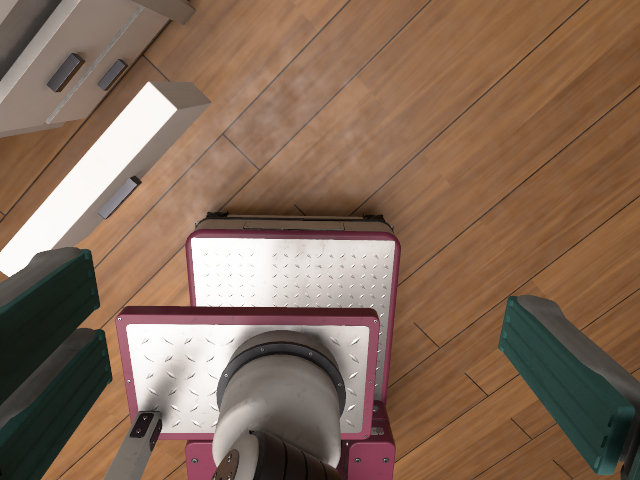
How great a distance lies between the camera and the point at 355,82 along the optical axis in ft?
3.79

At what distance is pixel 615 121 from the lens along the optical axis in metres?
1.21

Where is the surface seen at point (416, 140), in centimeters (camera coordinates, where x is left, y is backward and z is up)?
(-27.3, -121.4, 28.1)

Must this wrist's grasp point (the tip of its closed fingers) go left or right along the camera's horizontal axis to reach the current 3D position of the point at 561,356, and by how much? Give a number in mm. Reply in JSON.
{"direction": "right", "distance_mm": 62}

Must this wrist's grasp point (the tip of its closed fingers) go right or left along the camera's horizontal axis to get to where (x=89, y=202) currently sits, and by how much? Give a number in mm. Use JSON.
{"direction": "left", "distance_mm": 295}

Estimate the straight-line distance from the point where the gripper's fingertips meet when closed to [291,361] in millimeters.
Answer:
408

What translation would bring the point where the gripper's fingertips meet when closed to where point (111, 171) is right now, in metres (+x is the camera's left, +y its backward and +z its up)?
(0.260, -0.415, 0.111)

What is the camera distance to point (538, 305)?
0.395 feet

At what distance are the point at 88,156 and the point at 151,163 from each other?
0.540 ft

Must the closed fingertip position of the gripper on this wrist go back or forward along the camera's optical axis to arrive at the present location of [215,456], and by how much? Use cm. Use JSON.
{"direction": "forward", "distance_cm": 34.9}

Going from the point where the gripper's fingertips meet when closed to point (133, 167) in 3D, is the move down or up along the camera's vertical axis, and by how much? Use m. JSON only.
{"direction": "up", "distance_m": 0.124}

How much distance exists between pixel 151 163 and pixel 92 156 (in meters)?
0.16

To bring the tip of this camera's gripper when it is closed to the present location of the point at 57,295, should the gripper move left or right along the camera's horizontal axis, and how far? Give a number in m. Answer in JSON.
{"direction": "left", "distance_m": 0.059}

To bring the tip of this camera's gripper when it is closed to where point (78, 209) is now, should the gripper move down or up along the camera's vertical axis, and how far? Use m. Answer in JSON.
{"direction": "up", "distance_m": 0.064}

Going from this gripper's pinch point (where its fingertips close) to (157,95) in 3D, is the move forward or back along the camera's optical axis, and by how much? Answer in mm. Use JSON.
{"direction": "forward", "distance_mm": 385}

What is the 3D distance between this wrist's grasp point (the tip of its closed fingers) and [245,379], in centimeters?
40.5

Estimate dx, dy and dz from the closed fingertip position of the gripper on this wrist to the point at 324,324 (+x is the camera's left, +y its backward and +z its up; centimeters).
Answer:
(-1.0, -44.2, -8.9)

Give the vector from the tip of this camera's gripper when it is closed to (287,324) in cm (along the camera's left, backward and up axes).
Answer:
(3.9, -44.0, -8.8)

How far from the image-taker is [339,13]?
1.10m

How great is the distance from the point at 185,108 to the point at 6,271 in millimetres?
333
